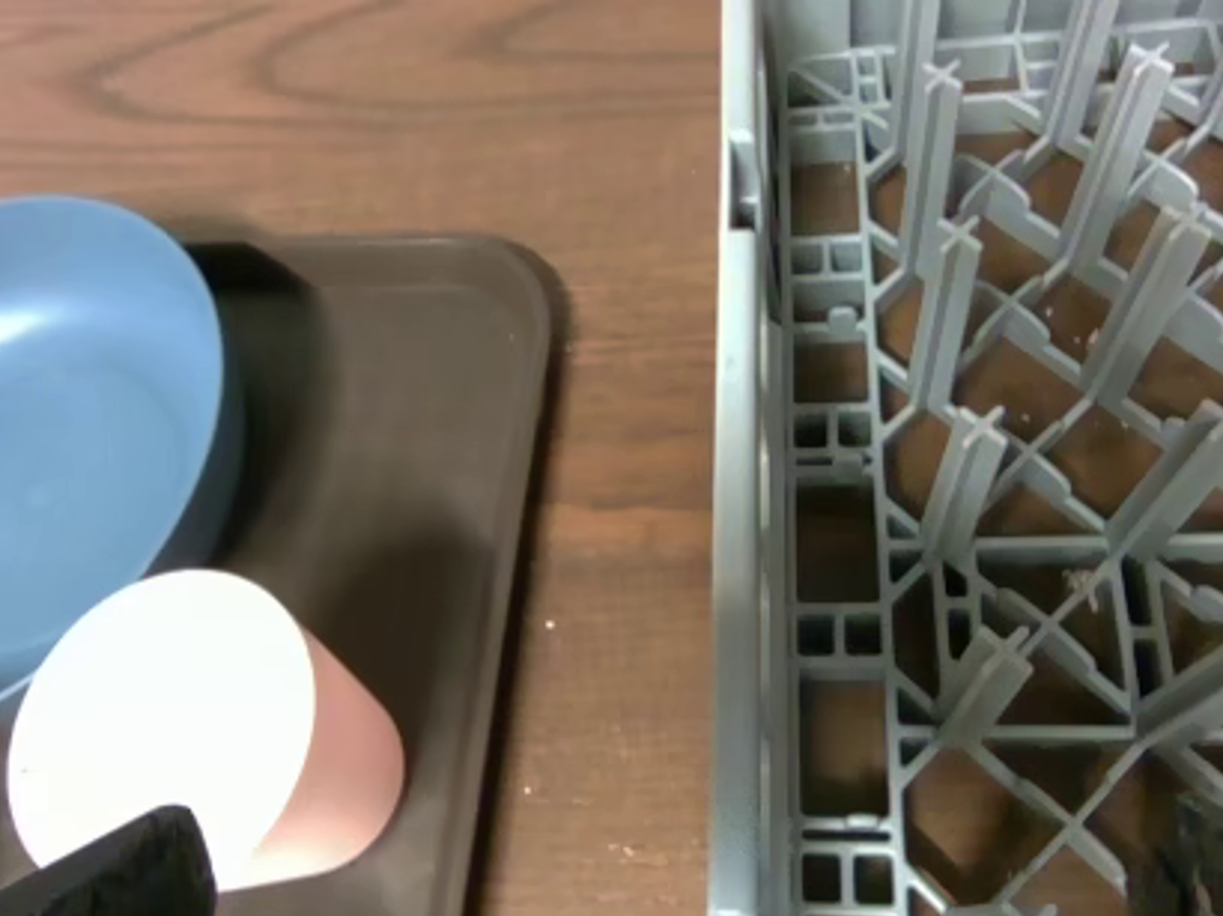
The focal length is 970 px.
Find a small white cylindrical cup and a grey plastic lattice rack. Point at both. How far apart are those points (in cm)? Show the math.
Small white cylindrical cup: pixel (195, 711), depth ~ 22.4 cm
Grey plastic lattice rack: pixel (1161, 511), depth ~ 25.1 cm
Gap across the image ~ 24.3 cm
Depth gap = 25.1 - 22.4 = 2.7 cm
Straight-line distance = sqrt(gap across the image**2 + depth gap**2) = sqrt(24.3**2 + 2.7**2) = 24.4 cm
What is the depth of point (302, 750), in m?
0.22
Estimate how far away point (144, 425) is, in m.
0.36
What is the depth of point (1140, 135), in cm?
26.6
